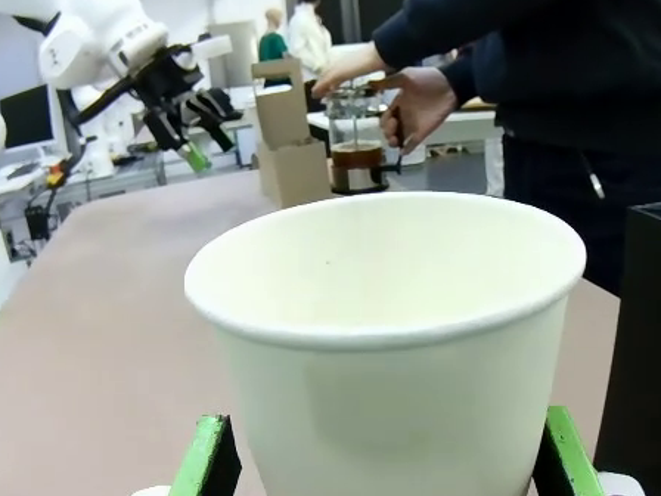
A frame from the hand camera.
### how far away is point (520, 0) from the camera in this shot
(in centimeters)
Around 50.9 cm.

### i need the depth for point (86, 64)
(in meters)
Around 0.692 m.

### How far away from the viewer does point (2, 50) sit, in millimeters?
Around 5404 mm.

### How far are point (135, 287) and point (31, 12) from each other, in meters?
Around 0.557 m.

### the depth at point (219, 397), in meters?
Around 0.354 m.

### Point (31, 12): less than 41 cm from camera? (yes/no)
No.

